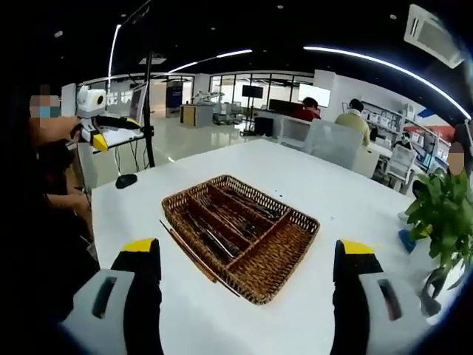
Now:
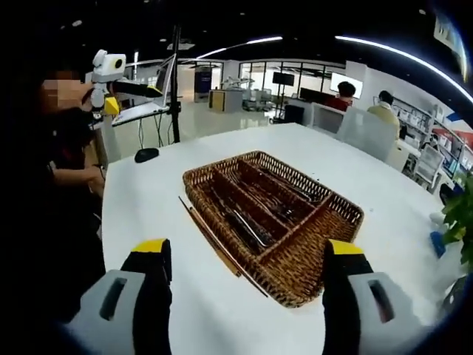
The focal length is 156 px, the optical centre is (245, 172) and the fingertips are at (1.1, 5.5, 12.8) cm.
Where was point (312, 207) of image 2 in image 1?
[271, 223]
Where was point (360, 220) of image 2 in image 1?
[316, 230]
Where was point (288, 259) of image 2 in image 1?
[254, 267]
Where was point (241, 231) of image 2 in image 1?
[213, 246]
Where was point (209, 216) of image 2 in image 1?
[186, 236]
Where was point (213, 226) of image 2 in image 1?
[190, 244]
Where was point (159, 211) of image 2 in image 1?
[145, 234]
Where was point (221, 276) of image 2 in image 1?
[201, 283]
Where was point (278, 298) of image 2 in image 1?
[247, 297]
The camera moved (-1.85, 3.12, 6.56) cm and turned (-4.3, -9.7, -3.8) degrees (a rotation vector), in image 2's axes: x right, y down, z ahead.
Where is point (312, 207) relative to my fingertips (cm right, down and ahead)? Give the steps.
In image 1: (271, 223)
Lens distortion: too large to triangulate
Depth ≈ 28.9 cm
Right of the camera ≈ 13.5 cm
Down from the camera ≈ 7.0 cm
From the fingertips = (right, down, depth) − fingertips = (13.5, 7.0, 28.9) − (1.1, 5.5, 12.8) = (12.4, 1.5, 16.1) cm
Between the fingers? no
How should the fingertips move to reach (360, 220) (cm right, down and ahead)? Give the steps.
In image 1: (316, 230)
Lens distortion: too large to triangulate
Depth ≈ 25.2 cm
Right of the camera ≈ 24.3 cm
Down from the camera ≈ 9.9 cm
From the fingertips = (right, down, depth) − fingertips = (24.3, 9.9, 25.2) − (1.1, 5.5, 12.8) = (23.2, 4.4, 12.4) cm
Between the fingers? no
